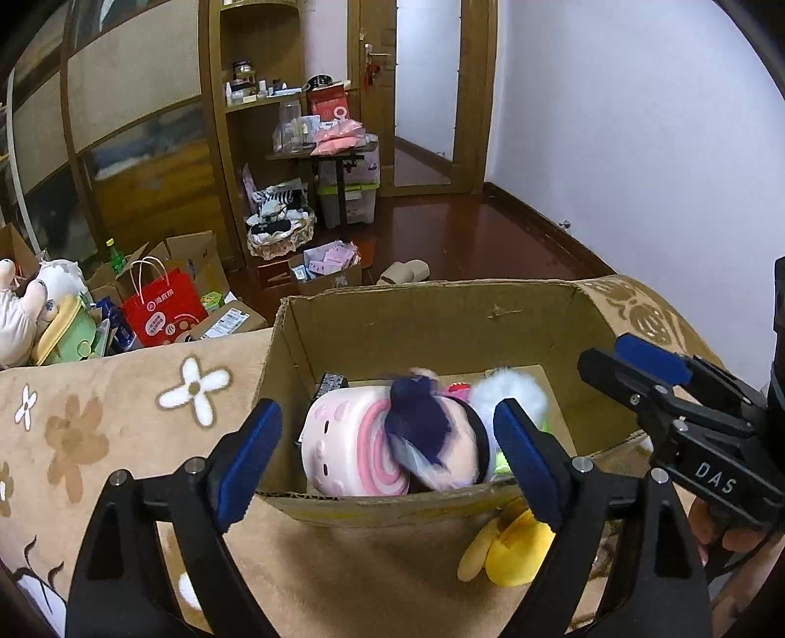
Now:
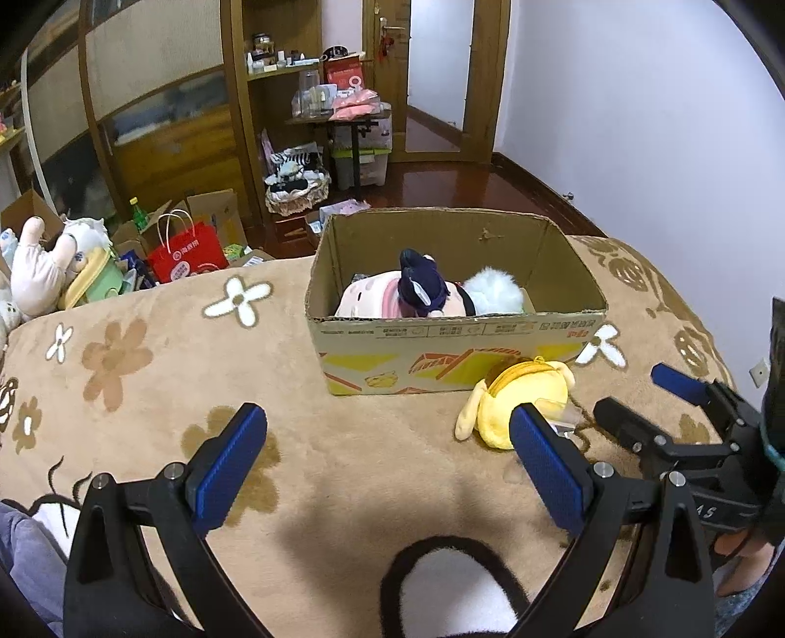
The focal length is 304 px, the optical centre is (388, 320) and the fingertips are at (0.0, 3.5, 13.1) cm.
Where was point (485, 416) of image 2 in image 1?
[496, 564]
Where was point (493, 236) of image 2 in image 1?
[506, 312]
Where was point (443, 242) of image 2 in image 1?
[443, 324]
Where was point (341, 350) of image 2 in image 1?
[303, 511]
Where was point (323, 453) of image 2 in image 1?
[297, 595]
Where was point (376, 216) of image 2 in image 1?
[350, 298]
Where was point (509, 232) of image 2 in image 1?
[526, 305]
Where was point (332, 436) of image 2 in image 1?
[306, 577]
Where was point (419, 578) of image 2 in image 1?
out of view
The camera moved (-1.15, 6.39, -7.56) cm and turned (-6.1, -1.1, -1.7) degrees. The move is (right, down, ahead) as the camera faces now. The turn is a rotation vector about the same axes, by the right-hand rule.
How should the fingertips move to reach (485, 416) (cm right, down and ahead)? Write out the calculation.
Match in image 1: (496, 564)
Lens distortion: too large to triangulate
Depth by eye ≈ 22.2 cm
Right of the camera ≈ 7.7 cm
Down from the camera ≈ 7.6 cm
From the fingertips = (right, down, depth) - fingertips = (7.7, 7.6, 22.2) - (0.0, 3.5, 13.1) = (7.7, 4.1, 9.1) cm
Between the fingers? no
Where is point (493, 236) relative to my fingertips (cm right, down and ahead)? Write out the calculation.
Match in image 1: (506, 312)
Lens distortion: too large to triangulate
Depth by eye ≈ 31.1 cm
Right of the camera ≈ 11.6 cm
Down from the camera ≈ -9.2 cm
From the fingertips = (right, down, depth) - fingertips = (11.6, -9.2, 31.1) - (0.0, 3.5, 13.1) = (11.6, -12.7, 18.0) cm
Between the fingers? no
